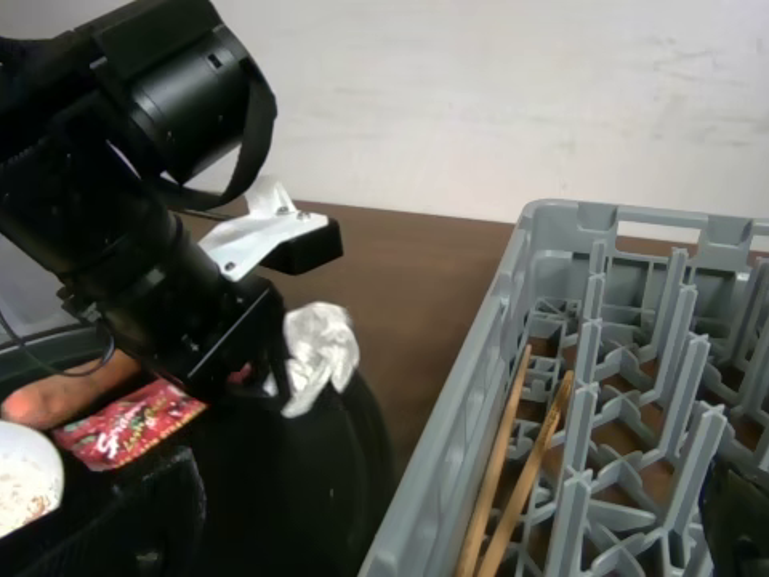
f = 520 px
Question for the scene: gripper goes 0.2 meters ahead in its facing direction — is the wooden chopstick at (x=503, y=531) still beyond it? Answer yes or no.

no

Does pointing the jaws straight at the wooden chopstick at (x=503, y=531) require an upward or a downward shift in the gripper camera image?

down

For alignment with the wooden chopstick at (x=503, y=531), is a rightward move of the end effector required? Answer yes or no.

yes

